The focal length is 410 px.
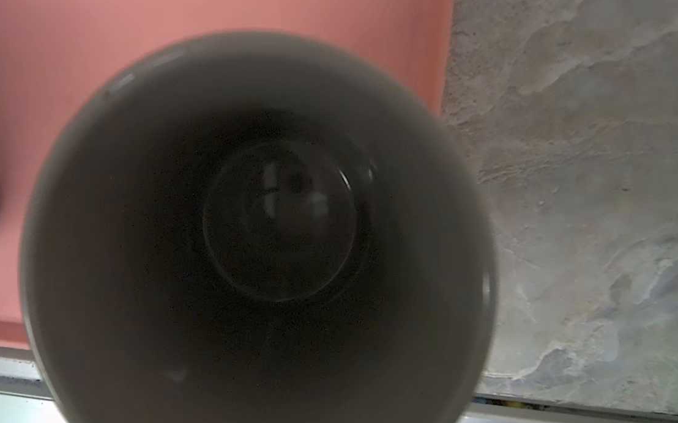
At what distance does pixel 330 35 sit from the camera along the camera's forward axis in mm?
175

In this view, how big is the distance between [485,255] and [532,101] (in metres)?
0.14

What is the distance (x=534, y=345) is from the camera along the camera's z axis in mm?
198

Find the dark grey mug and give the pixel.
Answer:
(257, 255)

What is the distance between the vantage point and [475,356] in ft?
0.23

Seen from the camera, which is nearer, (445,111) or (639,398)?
(445,111)

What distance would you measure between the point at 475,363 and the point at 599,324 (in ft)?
0.52

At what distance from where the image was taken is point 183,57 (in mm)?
60

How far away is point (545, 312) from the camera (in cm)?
19.7

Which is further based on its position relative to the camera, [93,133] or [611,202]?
[611,202]

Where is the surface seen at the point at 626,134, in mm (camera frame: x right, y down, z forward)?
(111, -28, 193)

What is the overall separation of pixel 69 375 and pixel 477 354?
6.6 centimetres

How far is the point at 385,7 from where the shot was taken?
0.18 metres

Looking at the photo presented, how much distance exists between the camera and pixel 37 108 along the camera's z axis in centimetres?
16.5

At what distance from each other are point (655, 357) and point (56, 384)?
0.758ft

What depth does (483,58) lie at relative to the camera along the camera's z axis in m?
0.18

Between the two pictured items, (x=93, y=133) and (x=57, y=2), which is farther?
(x=57, y=2)

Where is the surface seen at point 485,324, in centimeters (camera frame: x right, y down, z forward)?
(2.2, 1.7, 6.9)
